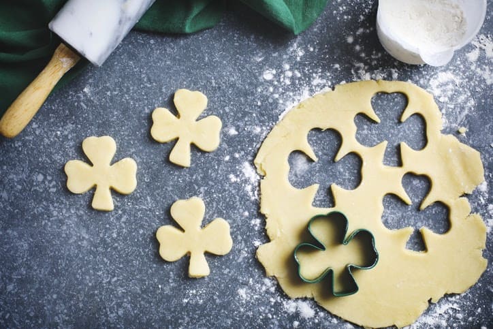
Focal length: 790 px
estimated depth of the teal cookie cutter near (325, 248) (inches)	27.4
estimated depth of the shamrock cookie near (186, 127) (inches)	27.9
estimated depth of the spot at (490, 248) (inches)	28.3
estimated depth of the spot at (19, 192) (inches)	27.8
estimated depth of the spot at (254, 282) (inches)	27.9
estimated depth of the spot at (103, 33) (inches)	26.0
